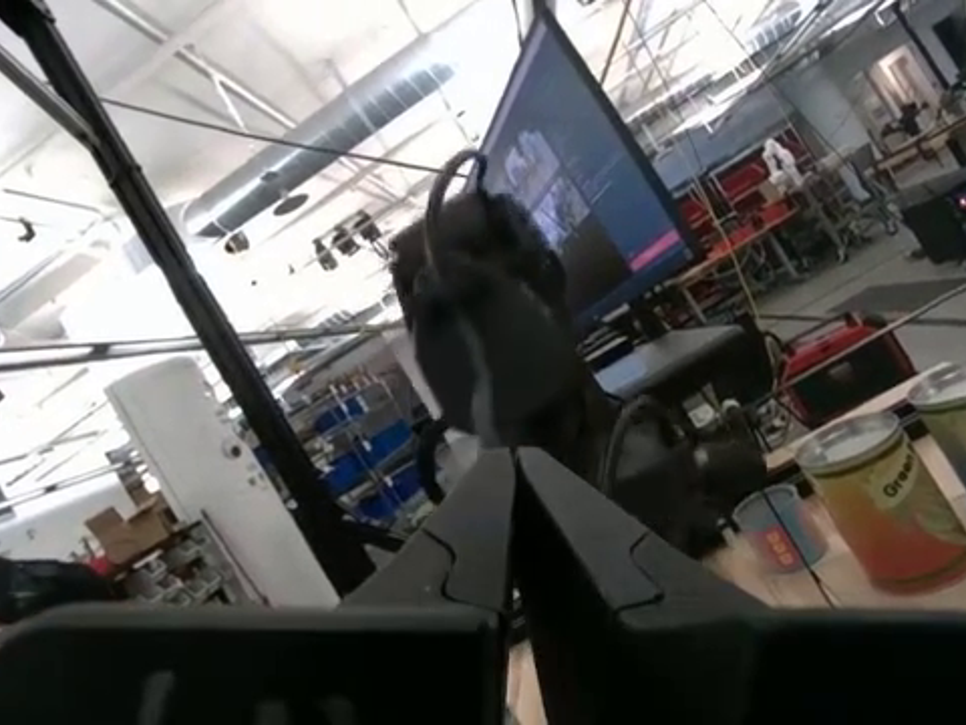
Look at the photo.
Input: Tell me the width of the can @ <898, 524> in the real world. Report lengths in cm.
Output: 6.5 cm
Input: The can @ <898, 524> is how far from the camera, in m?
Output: 0.411 m
